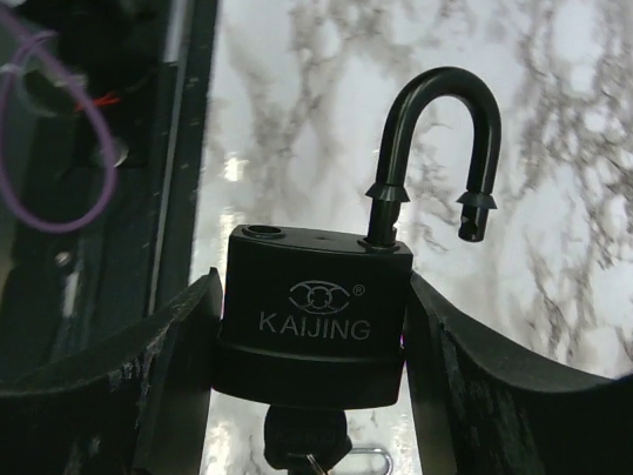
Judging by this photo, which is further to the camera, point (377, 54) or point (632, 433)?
point (377, 54)

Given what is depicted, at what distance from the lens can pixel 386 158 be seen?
12.8 centimetres

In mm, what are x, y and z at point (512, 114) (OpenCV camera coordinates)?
(181, -113, 416)

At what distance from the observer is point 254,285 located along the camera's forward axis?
0.13m

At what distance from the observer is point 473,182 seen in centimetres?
14.2

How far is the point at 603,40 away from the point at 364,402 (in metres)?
0.46

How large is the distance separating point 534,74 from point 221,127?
11.79 inches

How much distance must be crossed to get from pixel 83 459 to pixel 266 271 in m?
0.07

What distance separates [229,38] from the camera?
450 millimetres

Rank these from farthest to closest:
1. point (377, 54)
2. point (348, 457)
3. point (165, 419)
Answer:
point (377, 54) → point (348, 457) → point (165, 419)

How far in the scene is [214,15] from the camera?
0.46 m

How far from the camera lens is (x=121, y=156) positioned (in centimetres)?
42.2

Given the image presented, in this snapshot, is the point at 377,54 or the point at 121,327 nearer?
the point at 121,327

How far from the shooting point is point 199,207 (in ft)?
1.35

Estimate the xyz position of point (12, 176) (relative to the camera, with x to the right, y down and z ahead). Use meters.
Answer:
(-0.279, -0.056, 0.426)

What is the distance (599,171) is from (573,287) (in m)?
0.11

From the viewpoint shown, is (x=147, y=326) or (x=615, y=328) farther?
(x=615, y=328)

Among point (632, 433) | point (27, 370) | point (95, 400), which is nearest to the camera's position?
point (632, 433)

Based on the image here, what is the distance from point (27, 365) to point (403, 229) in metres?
0.33

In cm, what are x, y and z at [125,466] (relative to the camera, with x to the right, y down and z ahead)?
(-3.1, 3.7, 7.5)

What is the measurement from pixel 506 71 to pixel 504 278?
0.648 ft

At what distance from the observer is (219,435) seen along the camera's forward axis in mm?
369

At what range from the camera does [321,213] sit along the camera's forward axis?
40.5cm
